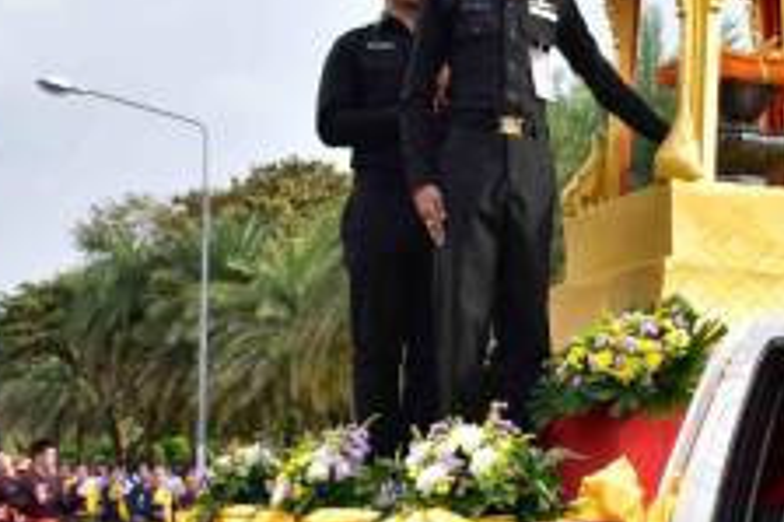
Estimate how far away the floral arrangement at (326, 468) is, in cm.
589.1
